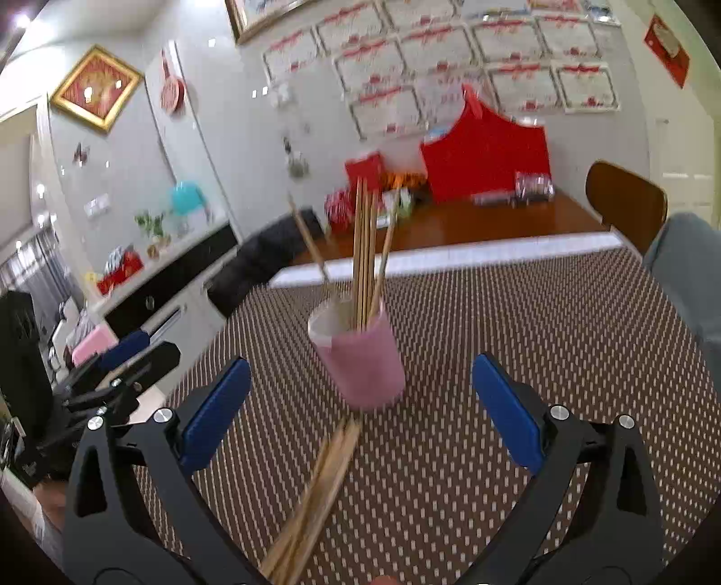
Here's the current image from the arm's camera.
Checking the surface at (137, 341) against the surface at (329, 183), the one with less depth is the surface at (137, 341).
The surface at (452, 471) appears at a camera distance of 196 mm.
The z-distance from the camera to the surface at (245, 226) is 1428 mm.
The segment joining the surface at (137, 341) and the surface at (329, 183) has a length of 1073 mm.
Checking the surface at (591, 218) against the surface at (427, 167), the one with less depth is the surface at (591, 218).
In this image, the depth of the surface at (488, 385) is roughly 93 mm.
